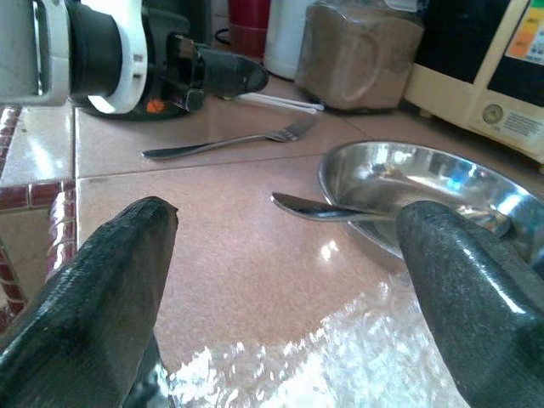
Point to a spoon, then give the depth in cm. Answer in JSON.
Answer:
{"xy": [340, 212], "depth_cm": 19.0}

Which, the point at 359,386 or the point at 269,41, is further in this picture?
the point at 269,41

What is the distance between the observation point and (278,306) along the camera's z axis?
17.1cm

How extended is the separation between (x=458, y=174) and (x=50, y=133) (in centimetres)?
35.0

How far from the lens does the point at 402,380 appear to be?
109mm

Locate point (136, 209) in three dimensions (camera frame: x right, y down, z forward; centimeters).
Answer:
(-3.4, 0.3, 8.4)

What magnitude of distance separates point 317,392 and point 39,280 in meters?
0.239

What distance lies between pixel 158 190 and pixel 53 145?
0.117 metres

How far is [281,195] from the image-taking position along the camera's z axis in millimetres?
174

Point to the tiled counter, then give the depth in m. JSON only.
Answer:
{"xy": [239, 256], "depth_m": 0.198}

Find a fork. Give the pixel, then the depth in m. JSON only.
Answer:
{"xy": [230, 143], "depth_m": 0.319}

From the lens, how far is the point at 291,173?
11.26 inches

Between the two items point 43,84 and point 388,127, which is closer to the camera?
point 43,84

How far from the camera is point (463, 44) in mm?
359

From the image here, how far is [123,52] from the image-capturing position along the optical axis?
0.656 feet

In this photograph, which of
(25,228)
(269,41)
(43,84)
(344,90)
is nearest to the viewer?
(43,84)

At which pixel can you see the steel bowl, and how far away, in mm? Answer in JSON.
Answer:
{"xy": [425, 182], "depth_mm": 274}

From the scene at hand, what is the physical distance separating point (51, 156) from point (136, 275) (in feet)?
0.827

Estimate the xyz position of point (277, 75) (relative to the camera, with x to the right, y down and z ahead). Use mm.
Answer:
(9, -194, 528)

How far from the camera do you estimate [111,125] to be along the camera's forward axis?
0.324m

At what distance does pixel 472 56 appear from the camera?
0.353 meters
